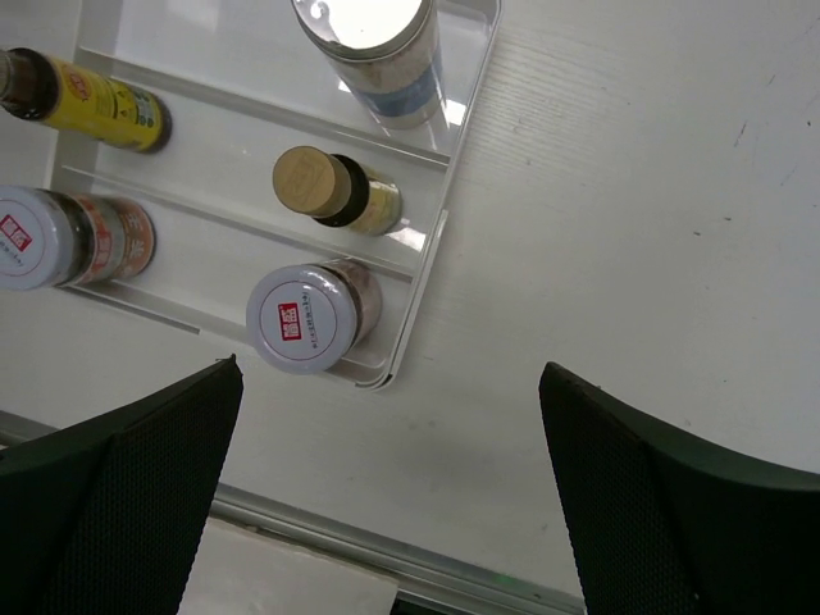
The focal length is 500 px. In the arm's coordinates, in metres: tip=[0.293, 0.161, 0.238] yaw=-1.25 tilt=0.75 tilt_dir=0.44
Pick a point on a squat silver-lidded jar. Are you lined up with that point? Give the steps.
Squat silver-lidded jar: pixel (379, 44)
Where the gripper would land if lowered vertically: (435, 292)
Error right in the picture ≈ -0.015 m
Error up in the picture ≈ 0.117 m
Picture right, in the arm's axes = (cos(yaw), sin(yaw)) = (cos(-1.25), sin(-1.25)) = (0.315, -0.949)
Picture up, in the arm's axes = (-sin(yaw), cos(yaw)) = (0.949, 0.315)
Move = error right · picture right + error up · picture up = -0.015 · (0.315, -0.949) + 0.117 · (0.949, 0.315) = (0.106, 0.051) m
New position = tip + move = (0.293, 0.161) + (0.106, 0.051) = (0.399, 0.212) m
Distance to move = √(0.106² + 0.051²) = 0.118 m
Lined up (within 0.02 m)? 0.118 ≥ 0.02, so no
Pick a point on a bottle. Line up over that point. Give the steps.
Bottle: pixel (46, 90)
Where the gripper would land if lowered vertically: (435, 292)
Error right in the picture ≈ -0.201 m
Error up in the picture ≈ 0.114 m
Picture right, in the arm's axes = (cos(yaw), sin(yaw)) = (cos(-1.25), sin(-1.25)) = (0.315, -0.949)
Picture up, in the arm's axes = (-sin(yaw), cos(yaw)) = (0.949, 0.315)
Move = error right · picture right + error up · picture up = -0.201 · (0.315, -0.949) + 0.114 · (0.949, 0.315) = (0.045, 0.227) m
New position = tip + move = (0.293, 0.161) + (0.045, 0.227) = (0.338, 0.388) m
Distance to move = √(0.045² + 0.227²) = 0.231 m
Lined up before the move (within 0.02 m)? 0.231 ≥ 0.02, so no
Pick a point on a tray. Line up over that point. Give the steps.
Tray: pixel (244, 82)
Where the gripper would land if lowered vertically: (435, 292)
Error right in the picture ≈ -0.138 m
Error up in the picture ≈ 0.148 m
Picture right, in the arm's axes = (cos(yaw), sin(yaw)) = (cos(-1.25), sin(-1.25)) = (0.315, -0.949)
Picture up, in the arm's axes = (-sin(yaw), cos(yaw)) = (0.949, 0.315)
Move = error right · picture right + error up · picture up = -0.138 · (0.315, -0.949) + 0.148 · (0.949, 0.315) = (0.097, 0.178) m
New position = tip + move = (0.293, 0.161) + (0.097, 0.178) = (0.390, 0.339) m
Distance to move = √(0.097² + 0.178²) = 0.203 m
Lined up before the move (within 0.02 m)? 0.203 ≥ 0.02, so no
